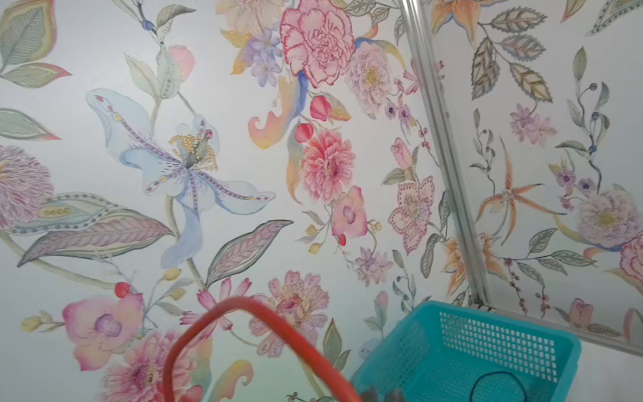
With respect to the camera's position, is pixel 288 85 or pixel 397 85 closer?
pixel 288 85

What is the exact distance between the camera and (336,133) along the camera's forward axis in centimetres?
70.5

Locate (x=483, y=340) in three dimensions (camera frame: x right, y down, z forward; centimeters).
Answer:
(33.8, 27.3, 71.5)

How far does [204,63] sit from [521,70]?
56.0 cm

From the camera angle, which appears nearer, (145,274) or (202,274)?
(145,274)

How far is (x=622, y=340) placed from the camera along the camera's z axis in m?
0.678

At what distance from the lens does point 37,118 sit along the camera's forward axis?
47.6cm

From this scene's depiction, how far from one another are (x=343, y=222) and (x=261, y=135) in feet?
0.708

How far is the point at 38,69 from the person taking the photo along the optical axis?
0.476 meters

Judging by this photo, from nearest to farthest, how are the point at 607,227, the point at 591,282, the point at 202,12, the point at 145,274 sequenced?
1. the point at 145,274
2. the point at 202,12
3. the point at 607,227
4. the point at 591,282

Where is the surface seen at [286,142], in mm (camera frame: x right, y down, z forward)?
(-55, -95, 650)

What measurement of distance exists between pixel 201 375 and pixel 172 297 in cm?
12.0

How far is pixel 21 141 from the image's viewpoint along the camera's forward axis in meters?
0.469

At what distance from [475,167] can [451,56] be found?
24.1 centimetres

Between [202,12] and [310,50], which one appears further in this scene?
[310,50]

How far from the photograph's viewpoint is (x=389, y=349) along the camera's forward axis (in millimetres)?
748

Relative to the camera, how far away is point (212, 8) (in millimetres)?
582

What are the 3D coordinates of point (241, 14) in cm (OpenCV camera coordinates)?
(-12.0, -27.4, 60.7)

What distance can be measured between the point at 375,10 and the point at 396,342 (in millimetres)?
651

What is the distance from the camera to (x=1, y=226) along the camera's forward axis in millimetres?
463

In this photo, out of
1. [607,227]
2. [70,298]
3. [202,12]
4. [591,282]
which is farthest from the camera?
[591,282]

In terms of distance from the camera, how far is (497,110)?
72.3 cm

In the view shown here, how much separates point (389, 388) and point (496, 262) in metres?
0.399
